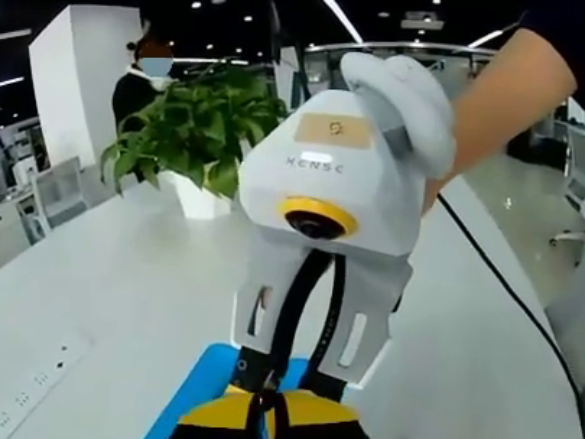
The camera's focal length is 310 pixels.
The potted plant near x=200, y=130 appears at a camera distance of 50.0 centimetres.
The camera's distance to pixel x=85, y=48 is greater than its distance to pixel x=204, y=159 by 166.6 centimetres.
Along the camera's viewing axis, pixel x=246, y=83 is 57.7 centimetres out.
The range from the camera to pixel x=152, y=342 is 31.3 centimetres.
The distance from the potted plant near x=200, y=130 to pixel x=246, y=83 is 16.1 centimetres.
In the real scene, pixel x=85, y=48 and pixel x=265, y=324 are separated by 344.2 centimetres, point to point.
